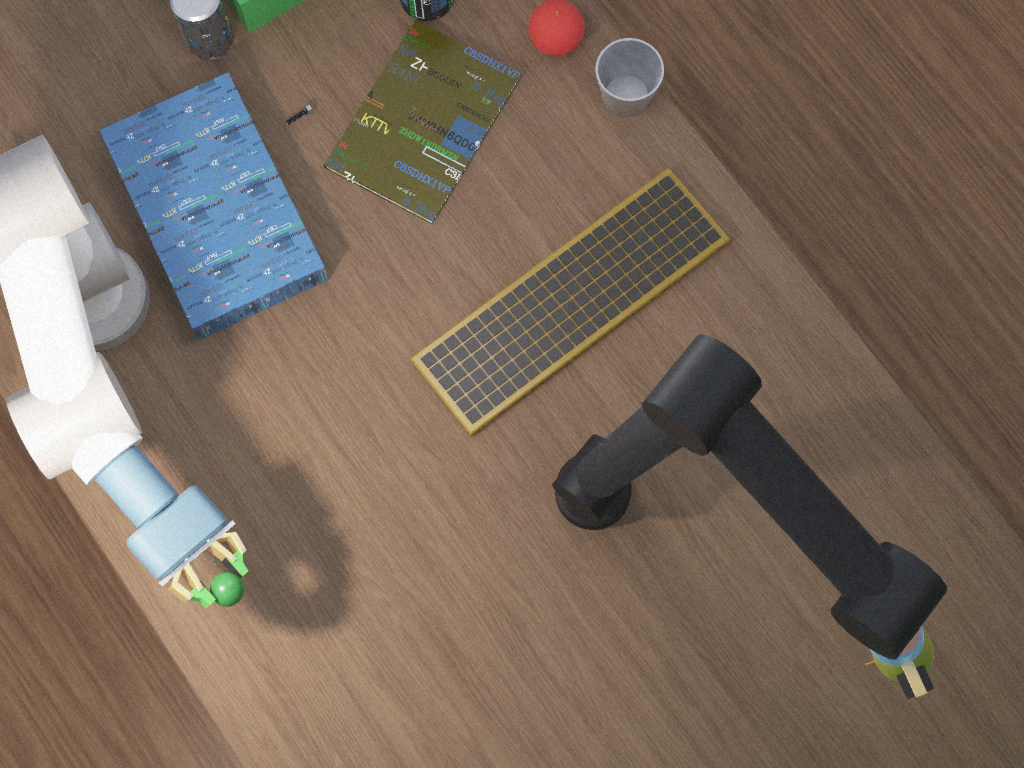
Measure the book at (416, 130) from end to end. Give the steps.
True size ~ 24.7 cm
Endpoints: (377, 195), (467, 46)
Size in the image = sqrt((467 - 377)**2 + (195 - 46)**2) = 174 px
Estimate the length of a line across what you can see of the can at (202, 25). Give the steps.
True size ~ 6.4 cm
Endpoints: (182, 33), (227, 17)
Size in the image = sqrt((227 - 182)**2 + (33 - 17)**2) = 48 px
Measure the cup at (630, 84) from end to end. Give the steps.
True size ~ 10.3 cm
Endpoints: (630, 38), (630, 116)
Size in the image = 116 - 38 = 78 px
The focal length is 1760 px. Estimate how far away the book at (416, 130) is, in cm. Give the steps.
Distance from the camera = focal length * true size / size in the image = 1760 * 24.7 / 174 = 249.8 cm
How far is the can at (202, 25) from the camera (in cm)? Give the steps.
Distance from the camera = focal length * true size / size in the image = 1760 * 6.4 / 48 = 234.7 cm
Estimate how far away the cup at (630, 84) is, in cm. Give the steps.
Distance from the camera = focal length * true size / size in the image = 1760 * 10.3 / 78 = 232.4 cm
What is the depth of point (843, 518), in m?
1.576
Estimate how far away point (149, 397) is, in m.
2.292
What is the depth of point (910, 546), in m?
2.230
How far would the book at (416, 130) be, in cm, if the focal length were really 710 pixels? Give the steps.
Distance from the camera = focal length * true size / size in the image = 710 * 24.7 / 174 = 100.8 cm
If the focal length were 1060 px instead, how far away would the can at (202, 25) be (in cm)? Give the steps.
Distance from the camera = focal length * true size / size in the image = 1060 * 6.4 / 48 = 141.3 cm
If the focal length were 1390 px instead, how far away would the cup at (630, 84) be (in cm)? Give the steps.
Distance from the camera = focal length * true size / size in the image = 1390 * 10.3 / 78 = 183.6 cm
